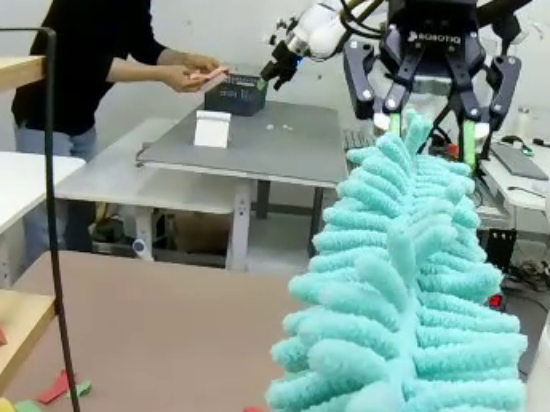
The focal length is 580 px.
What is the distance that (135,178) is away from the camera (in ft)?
6.447

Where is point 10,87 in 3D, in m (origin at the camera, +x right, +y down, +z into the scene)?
(-0.158, -0.073, 0.317)

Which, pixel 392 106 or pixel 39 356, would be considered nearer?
pixel 392 106

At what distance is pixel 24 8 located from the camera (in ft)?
7.258

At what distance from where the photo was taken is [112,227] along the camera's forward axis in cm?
221.5

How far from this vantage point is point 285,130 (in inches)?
83.31

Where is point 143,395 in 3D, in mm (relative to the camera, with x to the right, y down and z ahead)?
(-139, 190, 562)

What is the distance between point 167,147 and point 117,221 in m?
0.578

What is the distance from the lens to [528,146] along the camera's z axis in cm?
231.6

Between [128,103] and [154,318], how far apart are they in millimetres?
2567

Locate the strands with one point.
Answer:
[397,348]

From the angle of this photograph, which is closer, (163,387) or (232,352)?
(163,387)

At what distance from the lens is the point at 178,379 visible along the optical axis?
0.590m

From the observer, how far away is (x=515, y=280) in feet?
9.168

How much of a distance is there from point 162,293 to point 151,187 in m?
1.192

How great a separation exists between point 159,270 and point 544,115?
2.927 metres

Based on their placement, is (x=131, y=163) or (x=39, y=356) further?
(x=131, y=163)

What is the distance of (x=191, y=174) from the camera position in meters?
2.055
